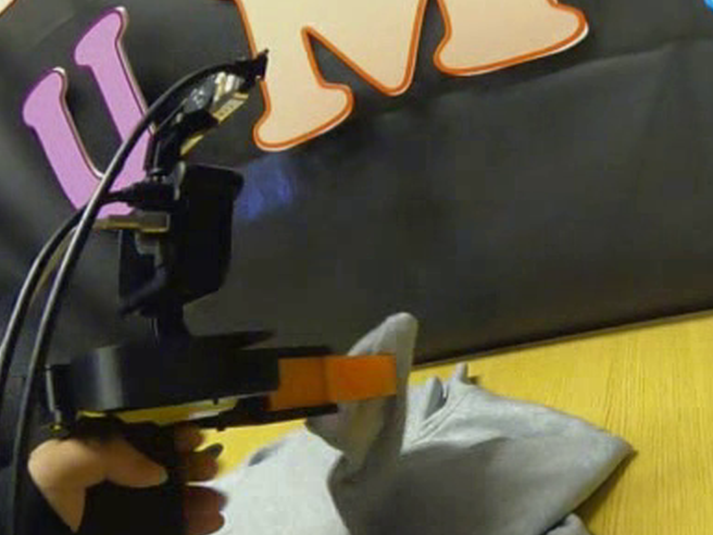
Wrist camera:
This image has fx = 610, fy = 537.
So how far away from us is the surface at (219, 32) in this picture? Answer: 0.669m
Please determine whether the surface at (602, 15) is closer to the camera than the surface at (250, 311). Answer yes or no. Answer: Yes
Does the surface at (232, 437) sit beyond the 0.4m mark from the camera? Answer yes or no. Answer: Yes
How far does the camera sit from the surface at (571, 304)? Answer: 0.615m
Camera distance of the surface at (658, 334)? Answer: 0.546m
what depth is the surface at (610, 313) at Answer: 0.599m
